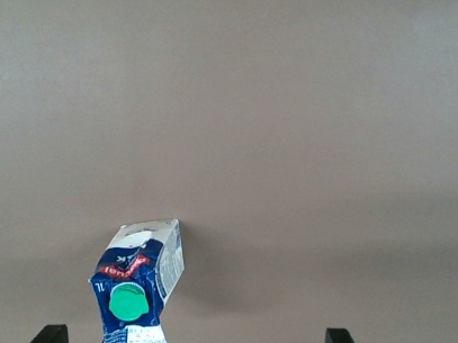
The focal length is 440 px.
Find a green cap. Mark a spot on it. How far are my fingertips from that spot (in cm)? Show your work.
Where the fingertips would meet: pixel (201, 339), depth: about 16.4 cm
Green cap: pixel (128, 301), depth: about 38.1 cm
Forward = object depth - fingertip depth = 38.1 - 16.4 = 21.7 cm
Right of the fingertips: about -7.8 cm
Down from the fingertips: about 4.7 cm
Distance = sqrt(forward^2 + right^2 + down^2) = sqrt(21.7^2 + (-7.8)^2 + 4.7^2) = 23.5 cm
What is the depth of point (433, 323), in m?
0.595
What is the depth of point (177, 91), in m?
0.545
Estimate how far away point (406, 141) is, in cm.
55.6
